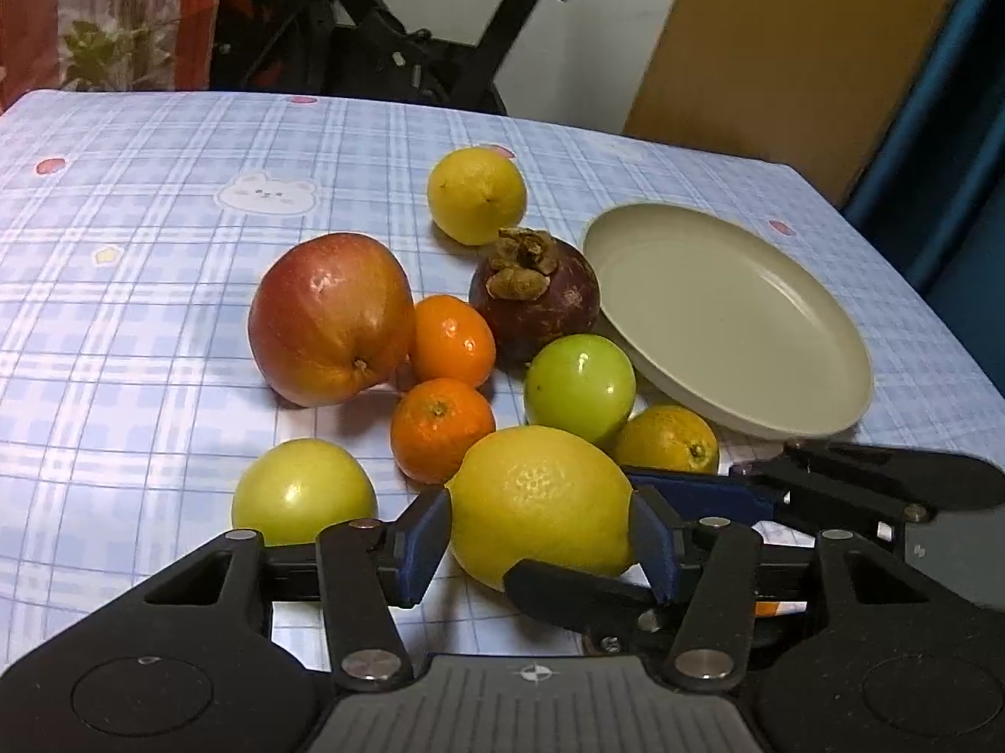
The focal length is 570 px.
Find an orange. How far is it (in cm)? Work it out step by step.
Pixel: (440, 419)
Opposite edges: (400, 467), (472, 388)
Span in the image = √((472 − 400)² + (467 − 388)²) = 107 px
Actual span ≈ 3.9 cm
Distance from the camera = focal length × actual span / span in the image = 570 × 3.9 / 107 = 20.8 cm
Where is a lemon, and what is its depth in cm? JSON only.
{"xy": [537, 493], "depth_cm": 14.8}
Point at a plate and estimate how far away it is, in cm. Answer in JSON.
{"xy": [713, 313], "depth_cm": 33.6}
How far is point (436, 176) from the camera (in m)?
0.291
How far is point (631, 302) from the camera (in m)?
0.314
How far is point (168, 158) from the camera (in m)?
0.312
